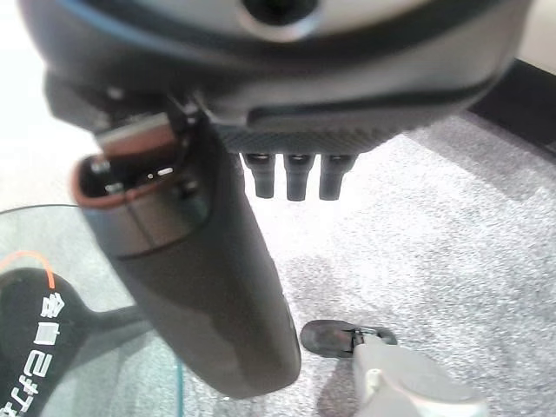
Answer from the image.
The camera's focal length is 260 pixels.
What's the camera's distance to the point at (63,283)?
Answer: 31.7 cm
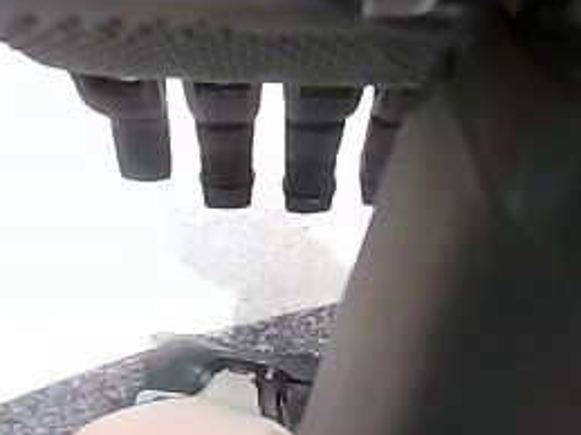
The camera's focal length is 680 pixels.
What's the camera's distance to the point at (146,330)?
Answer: 49.8 cm
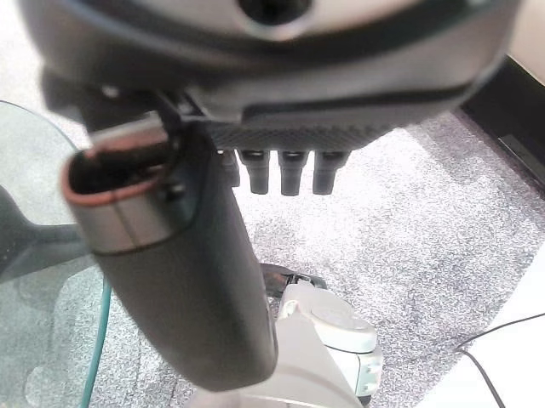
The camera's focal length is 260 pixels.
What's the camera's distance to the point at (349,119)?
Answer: 5.9 cm
